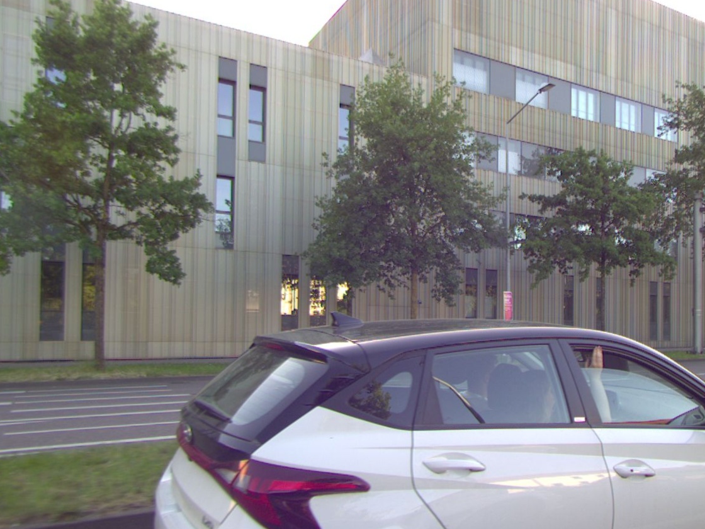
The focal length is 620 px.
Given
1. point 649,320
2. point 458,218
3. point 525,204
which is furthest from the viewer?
point 649,320

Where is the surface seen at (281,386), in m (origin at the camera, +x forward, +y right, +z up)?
(3.56, -0.40, -0.67)

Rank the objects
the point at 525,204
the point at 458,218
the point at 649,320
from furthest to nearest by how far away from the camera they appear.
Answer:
1. the point at 649,320
2. the point at 525,204
3. the point at 458,218

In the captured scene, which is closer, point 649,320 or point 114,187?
point 114,187

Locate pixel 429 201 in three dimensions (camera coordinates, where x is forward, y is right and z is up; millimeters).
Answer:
(20315, 2565, 1954)

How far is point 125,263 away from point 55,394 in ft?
43.3

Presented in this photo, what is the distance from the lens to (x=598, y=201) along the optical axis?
27097 mm

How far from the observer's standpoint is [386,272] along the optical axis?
1000 inches

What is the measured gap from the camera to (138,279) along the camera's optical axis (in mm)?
25608

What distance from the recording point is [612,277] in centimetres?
3670

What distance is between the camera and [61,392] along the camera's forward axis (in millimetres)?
13379

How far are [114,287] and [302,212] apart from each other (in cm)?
826

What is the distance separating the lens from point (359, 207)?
69.0 feet

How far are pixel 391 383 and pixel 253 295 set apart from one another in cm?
2544

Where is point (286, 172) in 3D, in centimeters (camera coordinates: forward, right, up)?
(2840, -282, 387)

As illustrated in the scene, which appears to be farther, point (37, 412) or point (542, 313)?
point (542, 313)

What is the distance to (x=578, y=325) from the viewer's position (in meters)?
35.1

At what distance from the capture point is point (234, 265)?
27.1 meters

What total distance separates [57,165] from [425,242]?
11.1 m

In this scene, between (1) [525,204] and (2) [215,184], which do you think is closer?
(2) [215,184]

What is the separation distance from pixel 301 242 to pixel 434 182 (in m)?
10.2

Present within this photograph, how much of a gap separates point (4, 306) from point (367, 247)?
43.2 ft

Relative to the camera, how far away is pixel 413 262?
22887 millimetres
